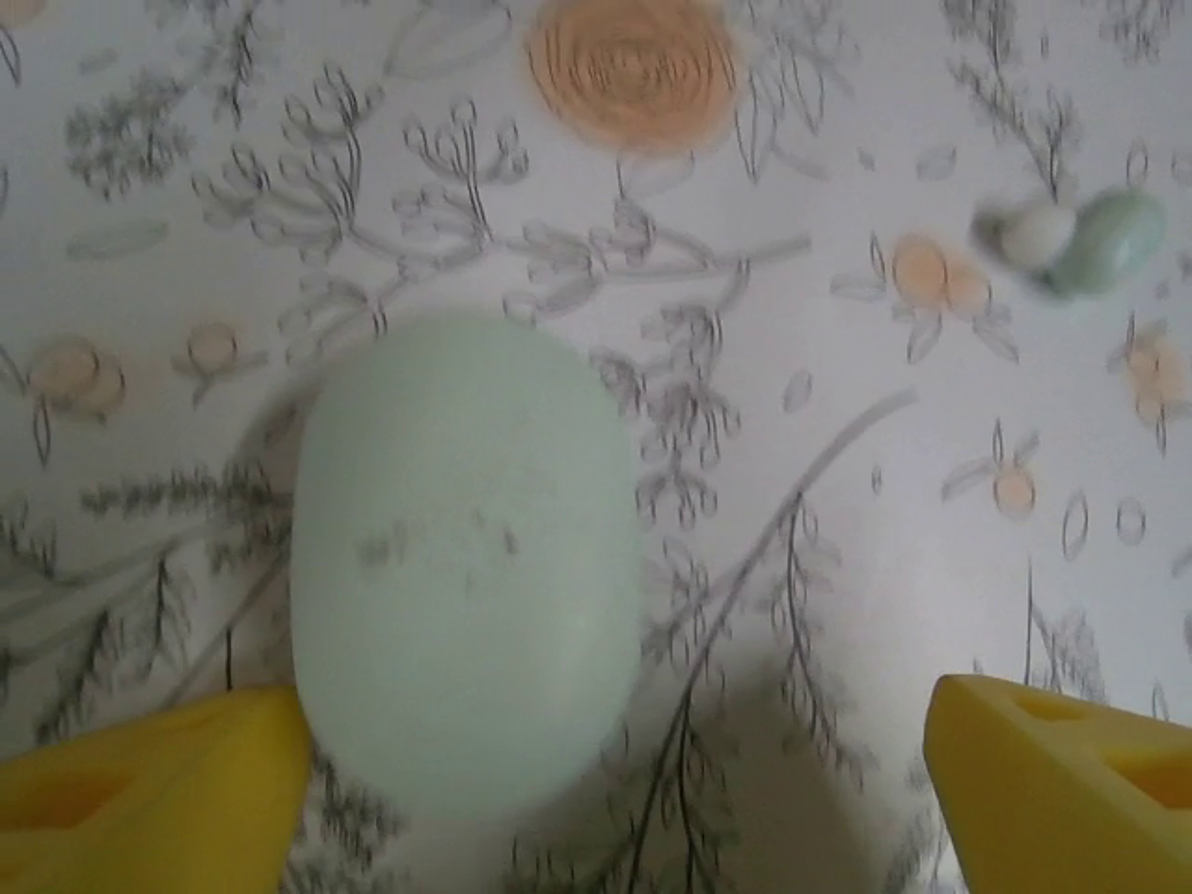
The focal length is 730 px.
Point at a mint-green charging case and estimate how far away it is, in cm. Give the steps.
Position in the image: (466, 559)
Opposite edges: (465, 315), (465, 816)
Span in pixels = 816 - 315 = 501 px
Actual span ≈ 6.0 cm
Distance from the camera = focal length × actual span / span in pixels = 730 × 6.0 / 501 = 8.7 cm
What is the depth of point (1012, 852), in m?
0.079
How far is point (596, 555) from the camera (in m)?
0.087
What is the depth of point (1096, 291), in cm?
13.0
